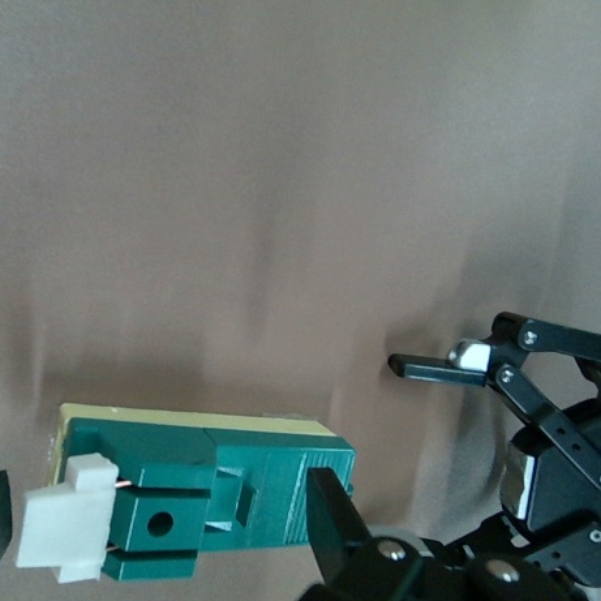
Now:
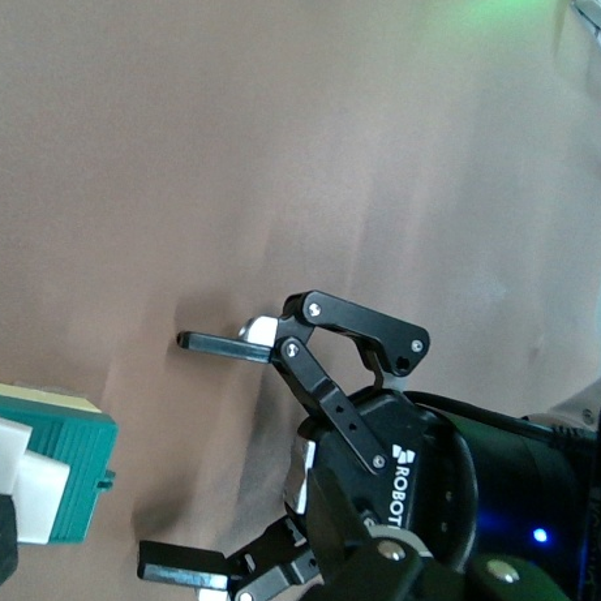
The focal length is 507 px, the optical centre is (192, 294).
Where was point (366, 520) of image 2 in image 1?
[593, 532]
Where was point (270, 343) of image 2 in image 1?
[483, 368]
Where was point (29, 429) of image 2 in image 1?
[301, 467]
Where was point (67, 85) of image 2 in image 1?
[283, 161]
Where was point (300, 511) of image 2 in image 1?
[521, 517]
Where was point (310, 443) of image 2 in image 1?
[529, 457]
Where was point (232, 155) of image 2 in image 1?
[427, 185]
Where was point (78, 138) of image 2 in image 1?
[295, 205]
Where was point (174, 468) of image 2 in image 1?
[389, 471]
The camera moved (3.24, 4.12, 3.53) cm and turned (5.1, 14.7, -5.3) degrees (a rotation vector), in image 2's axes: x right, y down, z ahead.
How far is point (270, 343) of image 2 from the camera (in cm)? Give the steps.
Match in image 1: (483, 368)
Lens distortion: small
Without the rotation = (483, 368) rotated by (-5.1, -14.7, 5.3) degrees = (324, 424)
Disparity in y = 424 − 343 = 81 px
Pixels from centre = 424 − 294 = 130 px
Depth = (focal length × move down − pixels from centre × move ahead) ÷ disparity = (507 × 4.12 − 130 × 3.53) ÷ 81 = (2088.84 − 458.9) ÷ 81 = 1629.94 ÷ 81 = 20.1 cm
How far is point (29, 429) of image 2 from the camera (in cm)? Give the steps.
Match in image 1: (301, 467)
Lens distortion: small
Without the rotation = (301, 467) rotated by (-5.1, -14.7, 5.3) degrees = (152, 519)
Disparity in x = 152 − 29 = 123 px
Pixels from centre = 152 − 192 = -40 px
Depth = (focal length × move right − pixels from centre × move ahead) ÷ disparity = (507 × 3.24 − (-40) × 3.53) ÷ 123 = (1642.68 − (-141.2)) ÷ 123 = 1783.88 ÷ 123 = 14.5 cm
